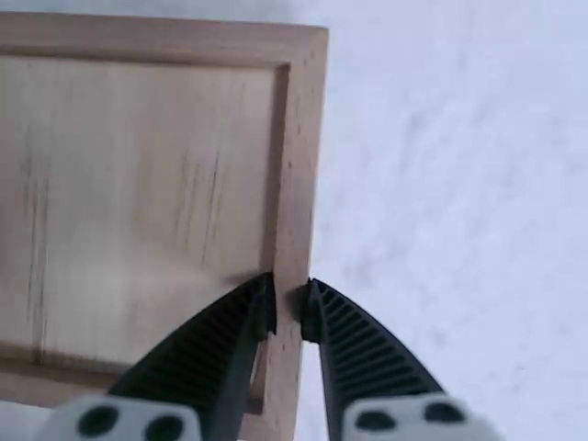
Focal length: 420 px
Question: How far is the tray at <299, 138> located from the point at <503, 153> (cm)?
Answer: 7.7 centimeters or so.

Question: Estimate the distance between the camera and the tray at <299, 138>. (Unit: cm)
Answer: Approximately 12.4 centimeters.

Question: From this vantage point, how far off is the point at <310, 42> (cm)?
Answer: It's about 12.1 centimeters away.

Question: does the point at <289, 125> exceed 6 centimeters in distance from the camera
True or false?
Answer: true

